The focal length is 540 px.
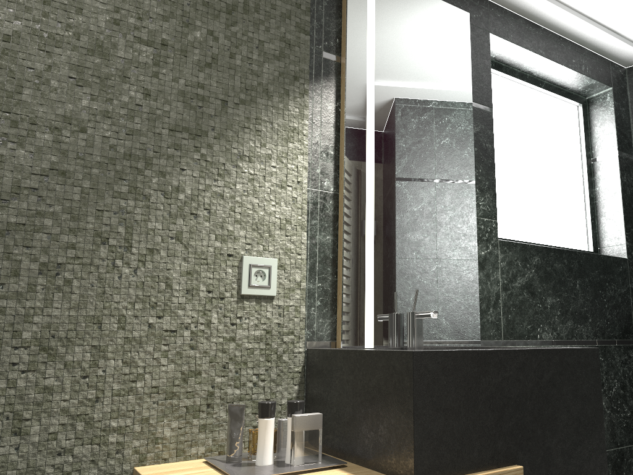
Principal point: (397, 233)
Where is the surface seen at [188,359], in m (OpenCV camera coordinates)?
(-0.64, 0.38, 1.65)

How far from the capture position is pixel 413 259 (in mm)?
2169

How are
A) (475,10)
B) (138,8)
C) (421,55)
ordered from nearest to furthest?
1. (138,8)
2. (421,55)
3. (475,10)

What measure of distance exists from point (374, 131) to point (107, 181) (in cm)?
98

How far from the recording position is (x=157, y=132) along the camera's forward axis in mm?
1708

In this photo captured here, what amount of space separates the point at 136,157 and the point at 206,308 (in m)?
0.51

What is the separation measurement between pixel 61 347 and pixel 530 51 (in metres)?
2.55

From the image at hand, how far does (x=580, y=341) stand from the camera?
2.77 meters

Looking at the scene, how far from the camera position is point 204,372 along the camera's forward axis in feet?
5.50

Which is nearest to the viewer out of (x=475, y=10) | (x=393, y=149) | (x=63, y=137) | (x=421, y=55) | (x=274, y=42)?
(x=63, y=137)

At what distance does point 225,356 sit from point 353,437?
19.1 inches

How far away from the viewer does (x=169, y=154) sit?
1.72 meters

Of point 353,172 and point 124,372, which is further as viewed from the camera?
point 353,172

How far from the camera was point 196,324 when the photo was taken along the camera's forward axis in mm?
1686

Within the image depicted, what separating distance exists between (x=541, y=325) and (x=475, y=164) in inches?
33.2

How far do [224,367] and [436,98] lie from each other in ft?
4.67

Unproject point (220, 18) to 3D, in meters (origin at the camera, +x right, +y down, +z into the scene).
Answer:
(-0.62, -0.76, 1.90)

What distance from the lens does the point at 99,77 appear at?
1.64 m

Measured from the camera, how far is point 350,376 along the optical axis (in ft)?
5.34

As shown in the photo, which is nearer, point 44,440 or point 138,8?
point 44,440

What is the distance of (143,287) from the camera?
161 centimetres

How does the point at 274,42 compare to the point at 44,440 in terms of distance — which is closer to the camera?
the point at 44,440

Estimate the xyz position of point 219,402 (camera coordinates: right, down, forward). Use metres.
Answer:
(-0.56, 0.53, 1.69)
